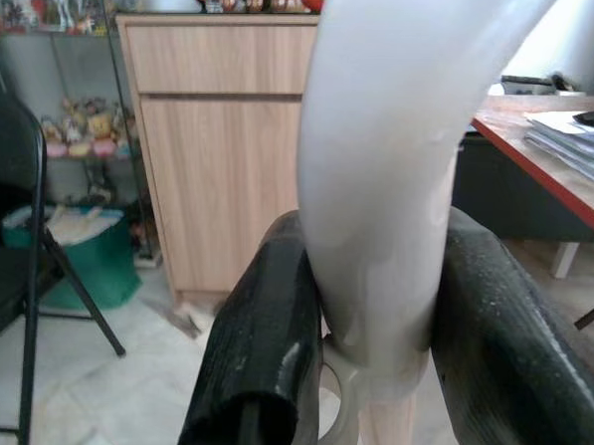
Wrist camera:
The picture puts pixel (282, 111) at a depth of 1.00 m.
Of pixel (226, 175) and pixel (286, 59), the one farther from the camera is pixel (226, 175).
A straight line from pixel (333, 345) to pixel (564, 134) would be 0.69 m long.
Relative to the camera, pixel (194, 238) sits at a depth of 1.21 m.
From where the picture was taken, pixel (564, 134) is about 0.61 m away.
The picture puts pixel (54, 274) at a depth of 0.90 m.
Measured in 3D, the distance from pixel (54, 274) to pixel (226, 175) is 0.47 m.
